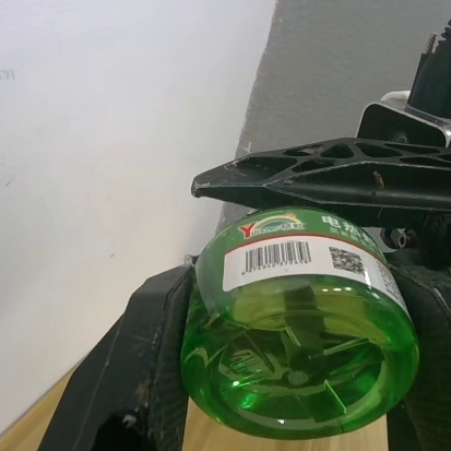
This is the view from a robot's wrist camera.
Give me the width of the green bottle at pixel column 299, row 349, please. Report lengths in centimeters. Leave out the unit.
3.8
